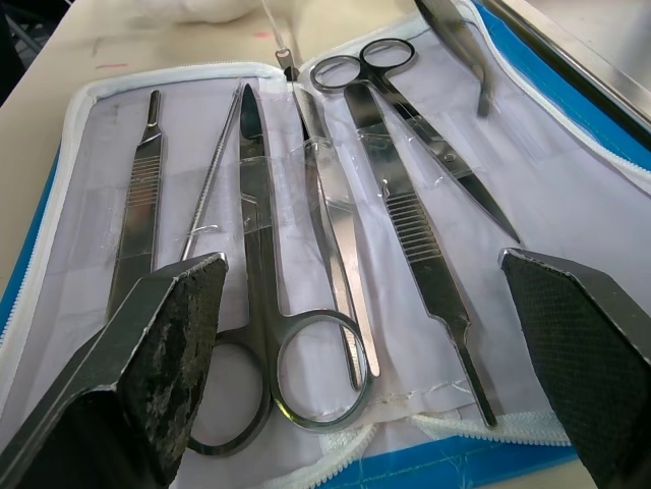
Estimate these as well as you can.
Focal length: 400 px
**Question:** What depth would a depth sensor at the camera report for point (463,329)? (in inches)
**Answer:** ~3.3 in

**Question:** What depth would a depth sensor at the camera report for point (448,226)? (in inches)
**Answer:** ~4.0 in

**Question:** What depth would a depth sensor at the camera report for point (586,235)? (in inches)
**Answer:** ~3.8 in

